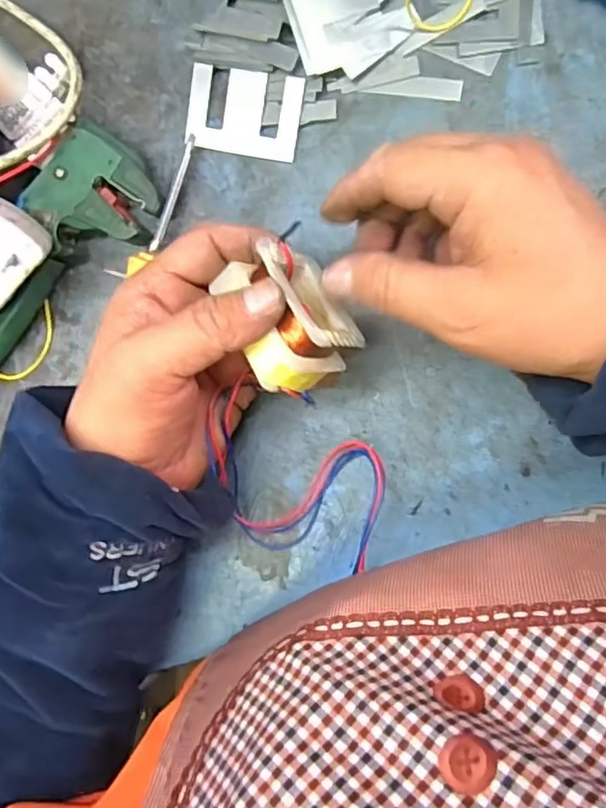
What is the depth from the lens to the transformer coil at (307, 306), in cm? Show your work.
Edge pixels: (258, 240), (343, 371)
Actual size across the view: about 6.9 cm
Apparent size = sqrt((343 - 258)^2 + (371 - 240)^2) = 156 px
Focal length: about 600 px
Depth = focal length * actual size / apparent size = 600 * 6.9 / 156 = 26.5 cm
